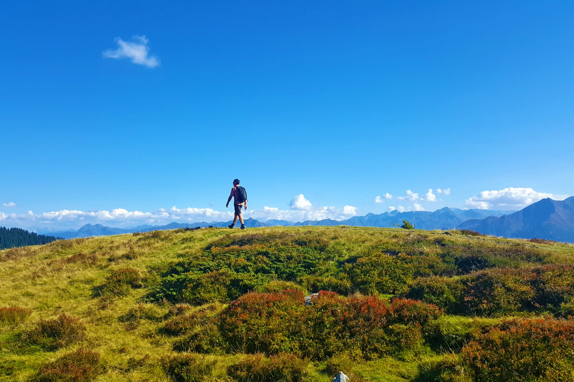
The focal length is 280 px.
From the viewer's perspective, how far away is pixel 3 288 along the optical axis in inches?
582

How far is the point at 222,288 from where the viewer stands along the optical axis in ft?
45.1

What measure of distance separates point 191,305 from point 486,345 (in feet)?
35.7

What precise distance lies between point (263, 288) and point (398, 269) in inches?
278

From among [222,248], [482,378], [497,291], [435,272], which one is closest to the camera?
[482,378]

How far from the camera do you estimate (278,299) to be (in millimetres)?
11008

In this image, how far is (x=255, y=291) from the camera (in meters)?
13.1

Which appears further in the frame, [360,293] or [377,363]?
[360,293]

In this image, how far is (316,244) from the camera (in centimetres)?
1992

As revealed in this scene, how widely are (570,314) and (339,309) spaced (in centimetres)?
728

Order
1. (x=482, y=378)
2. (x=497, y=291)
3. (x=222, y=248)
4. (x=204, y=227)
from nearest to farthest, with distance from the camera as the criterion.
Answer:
(x=482, y=378), (x=497, y=291), (x=222, y=248), (x=204, y=227)

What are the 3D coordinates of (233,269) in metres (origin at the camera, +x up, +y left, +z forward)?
(-4.41, 2.99, 16.00)

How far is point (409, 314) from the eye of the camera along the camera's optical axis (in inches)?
383

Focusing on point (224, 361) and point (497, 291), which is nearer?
point (224, 361)

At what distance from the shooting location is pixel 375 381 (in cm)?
700

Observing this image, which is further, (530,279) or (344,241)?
(344,241)

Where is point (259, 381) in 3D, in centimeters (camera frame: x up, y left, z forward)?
(-473, 67, 706)

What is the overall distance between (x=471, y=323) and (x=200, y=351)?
28.3 ft

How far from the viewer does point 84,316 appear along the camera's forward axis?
11617mm

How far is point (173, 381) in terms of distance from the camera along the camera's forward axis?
23.7ft

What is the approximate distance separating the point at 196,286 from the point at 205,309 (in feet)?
8.63

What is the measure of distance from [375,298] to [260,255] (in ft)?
28.0

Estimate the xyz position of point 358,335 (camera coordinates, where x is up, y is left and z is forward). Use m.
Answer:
(-4.53, -2.23, 8.90)
